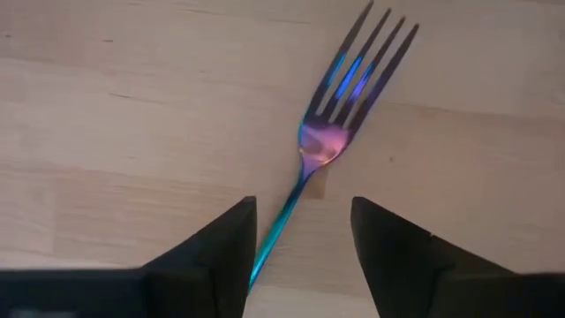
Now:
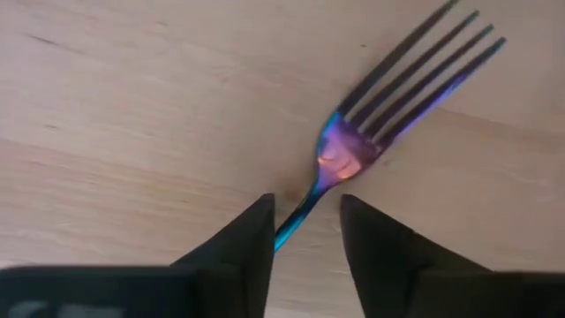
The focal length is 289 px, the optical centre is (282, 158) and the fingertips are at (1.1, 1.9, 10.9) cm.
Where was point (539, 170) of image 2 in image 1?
[543, 153]
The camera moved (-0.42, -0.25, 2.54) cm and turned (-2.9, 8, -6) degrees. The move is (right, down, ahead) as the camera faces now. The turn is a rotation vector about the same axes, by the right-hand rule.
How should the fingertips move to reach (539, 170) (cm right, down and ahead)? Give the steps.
Same point in image 1: (543, 153)
Lens distortion: small
With the camera's turn undone = (543, 153) rotated by (2.9, -8, 6) degrees = (478, 162)
Parallax in x = 478 − 539 = -61 px
Pixels from centre = 478 − 282 = 196 px
Depth = (focal length × move right − pixels from centre × move ahead) / parallax = (289 × (-0.42) − 196 × 2.54) / (-61) = (-121.38 − 497.84) / (-61) = -619.22 / (-61) = 10.2 cm
Right of the camera = (x − centre x) × depth / focal length = (539 − 282) × 10.2 / 289 = 9.1 cm
Down from the camera = (y − centre y) × depth / focal length = (170 − 158) × 10.2 / 289 = 0.4 cm
Offset = (right, down, depth) − fingertips = (9.1, 0.4, 10.2) − (1.1, 1.9, 10.9) = (8.0, -1.5, -0.7) cm
Is that point where the fingertips would close? no
